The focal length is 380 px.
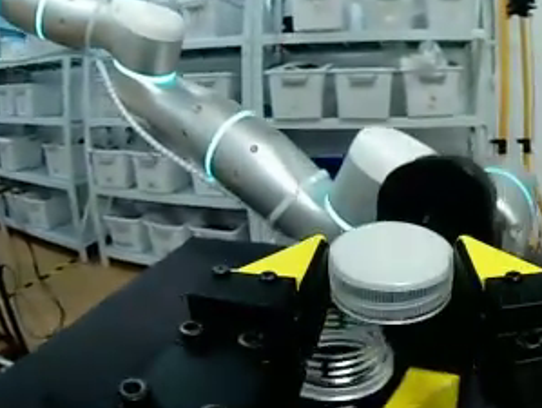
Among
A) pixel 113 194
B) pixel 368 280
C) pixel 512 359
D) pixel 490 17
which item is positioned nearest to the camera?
pixel 512 359

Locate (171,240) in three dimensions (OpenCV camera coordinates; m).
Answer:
(-0.503, 0.194, 1.866)

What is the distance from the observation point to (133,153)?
1.82 metres

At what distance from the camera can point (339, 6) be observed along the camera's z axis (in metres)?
1.50

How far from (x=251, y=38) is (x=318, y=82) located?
36.6cm

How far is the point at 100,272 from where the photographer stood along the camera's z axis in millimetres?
2052

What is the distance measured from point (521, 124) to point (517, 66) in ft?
1.07

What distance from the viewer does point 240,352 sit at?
8.0cm

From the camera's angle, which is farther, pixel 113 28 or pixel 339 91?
pixel 339 91

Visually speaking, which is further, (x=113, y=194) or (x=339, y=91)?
(x=113, y=194)

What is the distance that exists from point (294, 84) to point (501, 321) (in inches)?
66.20

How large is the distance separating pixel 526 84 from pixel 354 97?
848mm

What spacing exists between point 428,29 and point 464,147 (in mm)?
772

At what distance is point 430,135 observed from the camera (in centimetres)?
193.9

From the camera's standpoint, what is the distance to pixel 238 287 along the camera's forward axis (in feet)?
0.30

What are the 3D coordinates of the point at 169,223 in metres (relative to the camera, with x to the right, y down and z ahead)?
(-0.521, 0.118, 1.907)

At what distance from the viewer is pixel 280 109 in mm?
1714

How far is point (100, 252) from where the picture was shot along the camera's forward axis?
2104 mm

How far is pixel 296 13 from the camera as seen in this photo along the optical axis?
62.22 inches

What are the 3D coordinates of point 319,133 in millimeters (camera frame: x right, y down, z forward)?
(241, -349, 1853)

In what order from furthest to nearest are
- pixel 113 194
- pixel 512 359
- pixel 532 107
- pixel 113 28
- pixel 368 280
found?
pixel 113 194
pixel 532 107
pixel 113 28
pixel 368 280
pixel 512 359

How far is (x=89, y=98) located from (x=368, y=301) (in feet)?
6.85
